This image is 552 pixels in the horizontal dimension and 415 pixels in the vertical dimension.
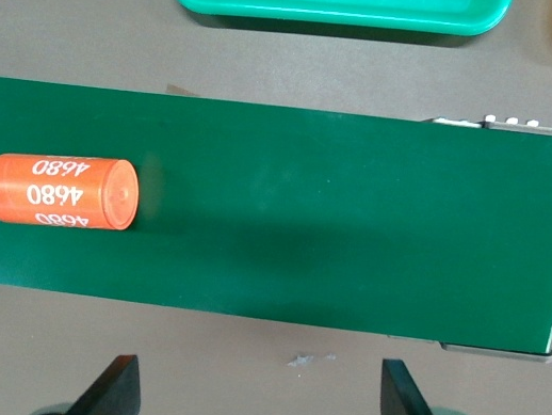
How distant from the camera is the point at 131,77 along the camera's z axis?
0.352 meters

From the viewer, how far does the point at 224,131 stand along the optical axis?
278mm

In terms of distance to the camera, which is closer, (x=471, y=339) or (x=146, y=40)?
(x=471, y=339)

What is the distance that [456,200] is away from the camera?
0.270 metres

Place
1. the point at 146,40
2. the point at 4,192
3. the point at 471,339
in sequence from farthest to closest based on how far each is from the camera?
1. the point at 146,40
2. the point at 471,339
3. the point at 4,192

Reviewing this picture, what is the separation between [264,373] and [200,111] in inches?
9.63

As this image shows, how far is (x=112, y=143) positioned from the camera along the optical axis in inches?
11.27

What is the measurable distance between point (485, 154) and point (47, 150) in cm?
29.7

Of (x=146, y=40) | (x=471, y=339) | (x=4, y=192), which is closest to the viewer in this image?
(x=4, y=192)

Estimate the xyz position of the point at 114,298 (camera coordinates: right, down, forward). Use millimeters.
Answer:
(-117, 66, 302)

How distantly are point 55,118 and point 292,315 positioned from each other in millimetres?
212

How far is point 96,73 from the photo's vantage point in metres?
0.354

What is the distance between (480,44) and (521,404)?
317 millimetres

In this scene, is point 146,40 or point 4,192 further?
point 146,40

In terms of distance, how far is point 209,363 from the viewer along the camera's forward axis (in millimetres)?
384

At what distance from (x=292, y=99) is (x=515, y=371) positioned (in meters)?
0.310

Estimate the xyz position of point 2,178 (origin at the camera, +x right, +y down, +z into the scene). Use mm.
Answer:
(-169, -18, 261)

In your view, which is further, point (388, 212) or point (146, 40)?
point (146, 40)

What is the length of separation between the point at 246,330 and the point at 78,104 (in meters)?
0.230

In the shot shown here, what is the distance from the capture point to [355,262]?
283mm

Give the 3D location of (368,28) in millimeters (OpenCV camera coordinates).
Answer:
(73, -142, 326)

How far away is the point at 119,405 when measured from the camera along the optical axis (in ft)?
0.437

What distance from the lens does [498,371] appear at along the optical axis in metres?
0.357
